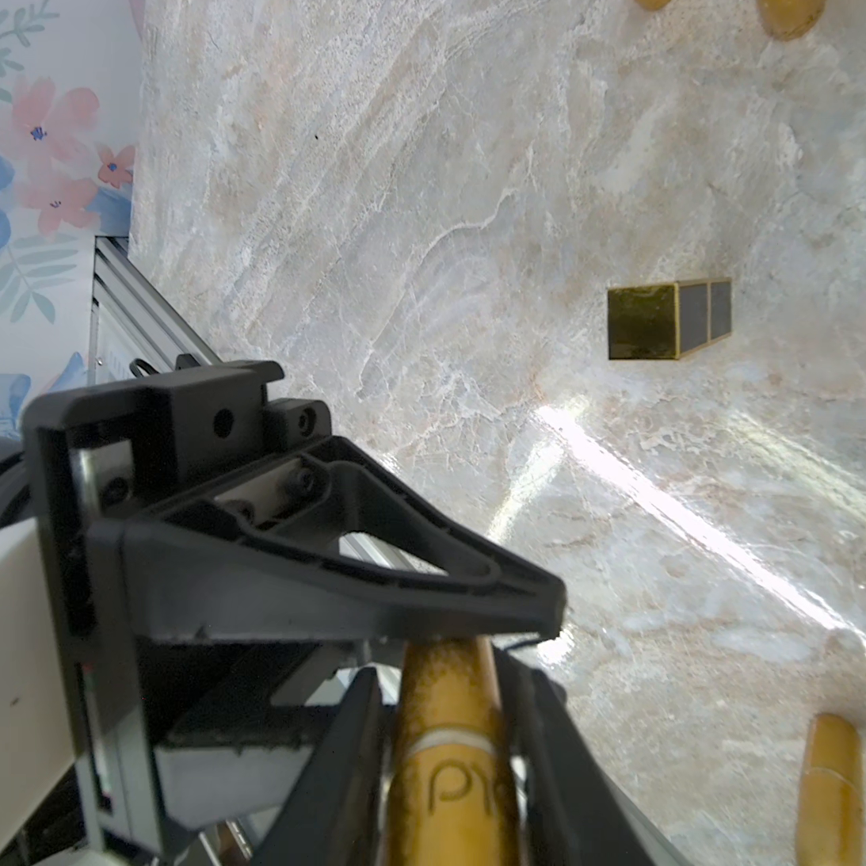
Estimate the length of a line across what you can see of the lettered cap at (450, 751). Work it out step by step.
Actual span ~ 1.8 cm
Opposite edges: (392, 751), (506, 751)
Apparent span = 506 - 392 = 114 px
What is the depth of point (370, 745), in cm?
7.9
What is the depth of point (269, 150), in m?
0.39
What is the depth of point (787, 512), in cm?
21.8
